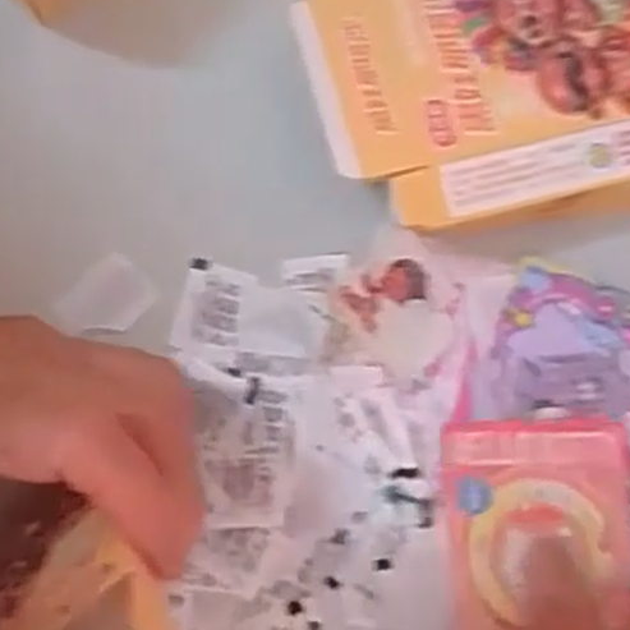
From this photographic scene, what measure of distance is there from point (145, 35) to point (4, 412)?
0.525 ft

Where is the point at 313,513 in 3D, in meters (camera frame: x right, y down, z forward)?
(-0.001, 0.064, 0.327)

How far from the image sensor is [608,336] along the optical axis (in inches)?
13.60

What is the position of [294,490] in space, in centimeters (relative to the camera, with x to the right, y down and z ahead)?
(-0.7, 5.7, 32.7)

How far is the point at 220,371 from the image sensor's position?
0.329m

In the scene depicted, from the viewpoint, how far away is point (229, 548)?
325 millimetres

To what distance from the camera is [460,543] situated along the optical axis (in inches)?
13.10

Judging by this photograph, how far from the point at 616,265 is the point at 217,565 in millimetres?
171

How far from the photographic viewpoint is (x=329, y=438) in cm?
33.0

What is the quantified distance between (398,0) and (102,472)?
179mm

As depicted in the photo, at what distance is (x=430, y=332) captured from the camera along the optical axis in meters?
0.339

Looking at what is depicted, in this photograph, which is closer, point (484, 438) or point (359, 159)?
point (359, 159)

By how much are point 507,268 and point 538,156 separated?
0.046m

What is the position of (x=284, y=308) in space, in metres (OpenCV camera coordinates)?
(-0.011, -0.002, 0.335)

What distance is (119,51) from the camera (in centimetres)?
33.6

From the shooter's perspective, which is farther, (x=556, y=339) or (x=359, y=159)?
(x=556, y=339)

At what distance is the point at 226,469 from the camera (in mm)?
326

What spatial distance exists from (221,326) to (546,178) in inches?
4.58

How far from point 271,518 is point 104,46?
0.171 meters

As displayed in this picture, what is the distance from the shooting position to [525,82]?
0.319 metres

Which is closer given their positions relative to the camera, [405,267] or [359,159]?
[359,159]
